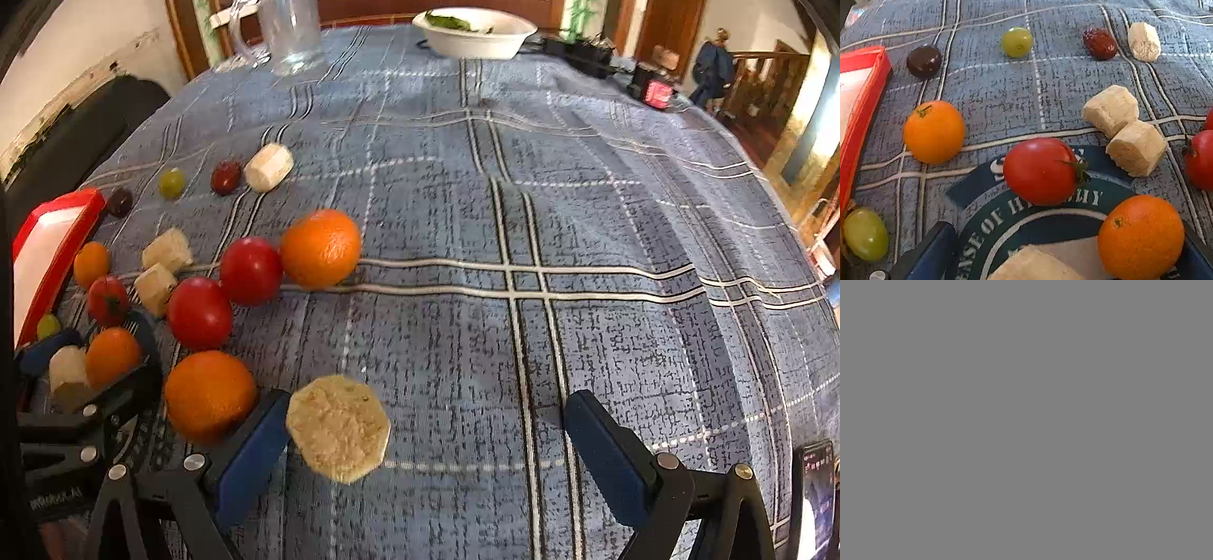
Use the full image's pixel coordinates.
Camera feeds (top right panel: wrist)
Question: Width across the red tomato at 1041,170, please.
Answer: 3.3 centimetres

Question: Camera-wise, the red-rimmed tray at 846,144 or the dark grape at 924,61, which is closer?
Answer: the red-rimmed tray

Question: Which sits in front relative to the camera, the red tomato at 1041,170 or the red date at 1099,43?
Answer: the red tomato

